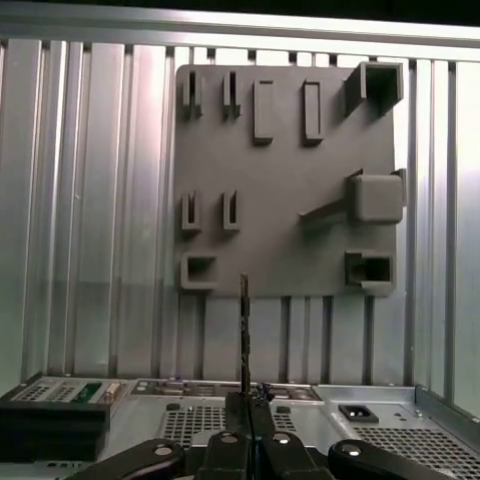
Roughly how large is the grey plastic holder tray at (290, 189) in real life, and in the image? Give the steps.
Physical size: about 21.4 cm
Opposite edges: (288, 67), (290, 294)
Size in pixels = sqrt((290 - 288)^2 + (294 - 67)^2) = 227 px
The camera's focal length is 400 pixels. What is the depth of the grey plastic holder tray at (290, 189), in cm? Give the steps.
Depth = focal length * physical size / size in pixels = 400 * 21.4 / 227 = 37.7 cm
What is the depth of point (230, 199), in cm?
35.6
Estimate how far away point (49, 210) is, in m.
0.369
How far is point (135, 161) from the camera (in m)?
0.372
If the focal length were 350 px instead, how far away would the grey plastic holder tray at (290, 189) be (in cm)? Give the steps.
Depth = focal length * physical size / size in pixels = 350 * 21.4 / 227 = 33.0 cm
